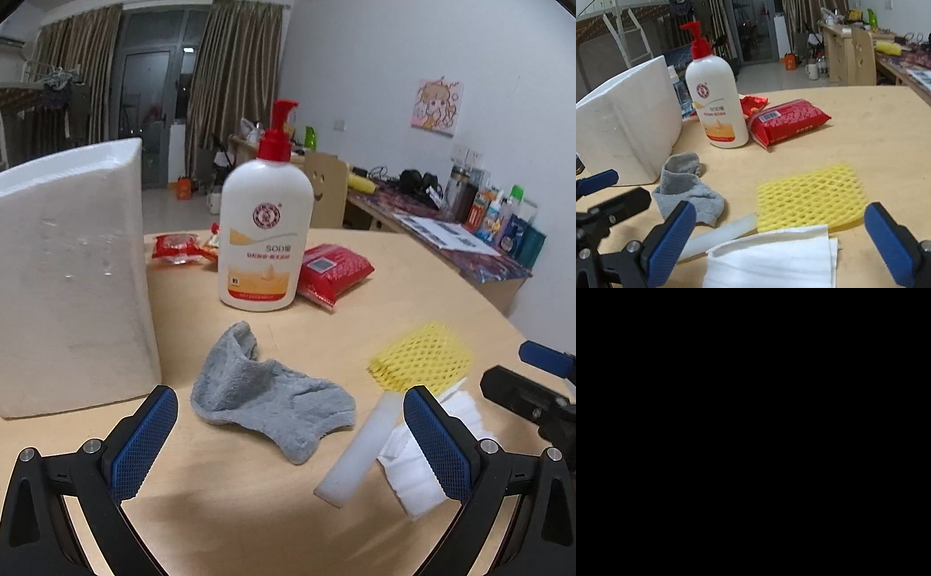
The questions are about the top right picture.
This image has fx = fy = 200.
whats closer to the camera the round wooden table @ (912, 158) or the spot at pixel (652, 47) The round wooden table @ (912, 158).
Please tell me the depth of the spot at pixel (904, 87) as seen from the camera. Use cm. Around 38.5 cm.
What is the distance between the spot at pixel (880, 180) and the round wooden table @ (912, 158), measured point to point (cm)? Around 7.1 cm.
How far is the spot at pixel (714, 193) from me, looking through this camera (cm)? Around 23.2 cm.
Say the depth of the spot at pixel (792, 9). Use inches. Around 108.0 in.
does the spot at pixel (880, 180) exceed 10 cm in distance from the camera Yes.
